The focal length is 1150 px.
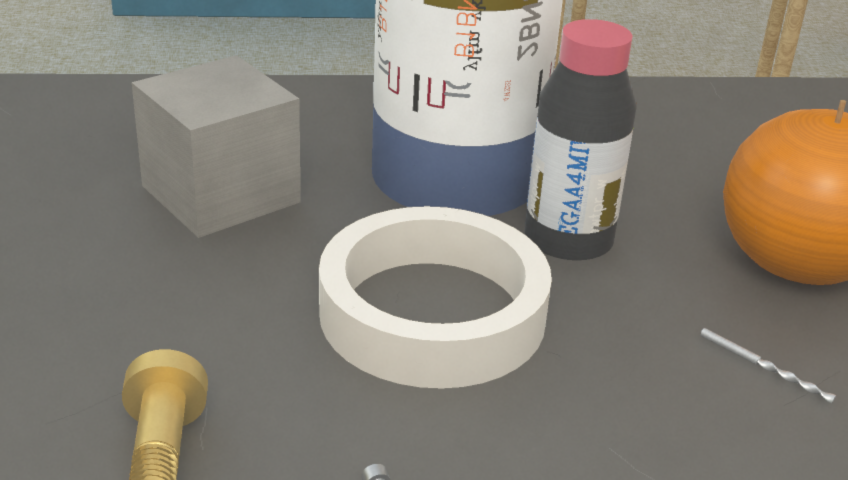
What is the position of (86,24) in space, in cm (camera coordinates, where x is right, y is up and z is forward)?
(-72.3, 46.1, 245.4)

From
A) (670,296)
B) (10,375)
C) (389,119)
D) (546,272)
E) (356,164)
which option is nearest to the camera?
(10,375)

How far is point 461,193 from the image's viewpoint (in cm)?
55.3

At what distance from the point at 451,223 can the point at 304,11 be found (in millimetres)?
2093

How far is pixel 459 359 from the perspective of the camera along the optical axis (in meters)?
0.45

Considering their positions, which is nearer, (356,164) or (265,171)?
(265,171)

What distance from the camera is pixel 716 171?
611mm

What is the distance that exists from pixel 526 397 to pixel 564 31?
6.26 inches

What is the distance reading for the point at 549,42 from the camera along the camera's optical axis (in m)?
0.53

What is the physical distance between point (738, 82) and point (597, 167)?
23.9cm

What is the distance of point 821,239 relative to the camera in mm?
485

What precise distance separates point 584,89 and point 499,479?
17.5 cm

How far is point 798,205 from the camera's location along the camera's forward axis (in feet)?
1.59

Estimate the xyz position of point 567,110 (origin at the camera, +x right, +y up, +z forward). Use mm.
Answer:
(62, 56, 496)

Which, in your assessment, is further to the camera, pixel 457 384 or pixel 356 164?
pixel 356 164

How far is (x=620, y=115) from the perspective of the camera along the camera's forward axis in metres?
0.50

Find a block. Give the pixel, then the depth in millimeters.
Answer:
[218,143], 516 millimeters

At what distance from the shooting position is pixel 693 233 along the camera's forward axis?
558mm
